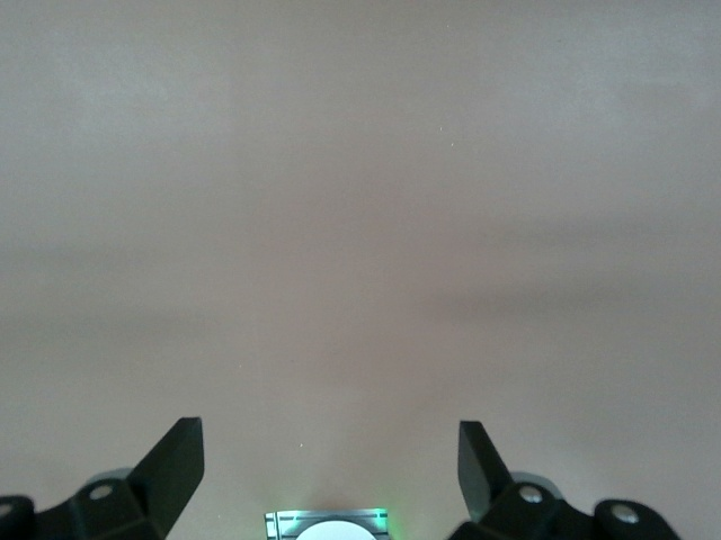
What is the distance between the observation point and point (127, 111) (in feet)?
1.678

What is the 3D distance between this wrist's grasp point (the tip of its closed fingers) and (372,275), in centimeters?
41.5

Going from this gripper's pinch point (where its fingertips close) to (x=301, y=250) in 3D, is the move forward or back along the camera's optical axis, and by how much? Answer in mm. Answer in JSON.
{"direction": "forward", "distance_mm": 399}

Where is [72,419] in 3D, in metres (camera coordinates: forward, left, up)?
(0.630, 0.424, -0.215)

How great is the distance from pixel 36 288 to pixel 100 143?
0.716ft

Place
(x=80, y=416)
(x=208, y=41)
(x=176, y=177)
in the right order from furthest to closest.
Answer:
(x=80, y=416)
(x=176, y=177)
(x=208, y=41)

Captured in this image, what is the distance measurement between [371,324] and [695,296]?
0.444 meters

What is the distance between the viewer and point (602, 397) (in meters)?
0.632

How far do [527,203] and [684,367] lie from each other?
345 mm

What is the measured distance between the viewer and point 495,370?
61.7 centimetres

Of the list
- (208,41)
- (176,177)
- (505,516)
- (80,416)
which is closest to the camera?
(505,516)

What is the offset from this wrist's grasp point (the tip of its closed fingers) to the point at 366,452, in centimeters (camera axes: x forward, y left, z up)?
(49.1, -1.6, -21.3)

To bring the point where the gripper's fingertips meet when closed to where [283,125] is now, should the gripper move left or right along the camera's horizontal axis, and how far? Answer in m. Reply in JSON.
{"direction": "left", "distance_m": 0.085}

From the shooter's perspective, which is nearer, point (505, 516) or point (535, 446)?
point (505, 516)

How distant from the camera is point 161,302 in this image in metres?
0.581

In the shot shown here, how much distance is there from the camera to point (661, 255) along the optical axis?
1.874ft

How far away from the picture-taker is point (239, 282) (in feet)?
1.885

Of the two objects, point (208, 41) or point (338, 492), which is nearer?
point (208, 41)

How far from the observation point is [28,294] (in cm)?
57.4

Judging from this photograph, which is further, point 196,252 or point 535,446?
point 535,446

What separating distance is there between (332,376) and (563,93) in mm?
468

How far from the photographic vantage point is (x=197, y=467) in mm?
147

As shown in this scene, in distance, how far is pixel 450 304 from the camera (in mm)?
587

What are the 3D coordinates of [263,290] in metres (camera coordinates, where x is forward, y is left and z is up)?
(0.578, 0.133, -0.025)

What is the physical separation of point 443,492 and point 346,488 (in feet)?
0.497

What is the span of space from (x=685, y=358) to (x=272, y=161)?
63.2 centimetres

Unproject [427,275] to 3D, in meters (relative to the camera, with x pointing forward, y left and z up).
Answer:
(0.575, -0.084, -0.004)
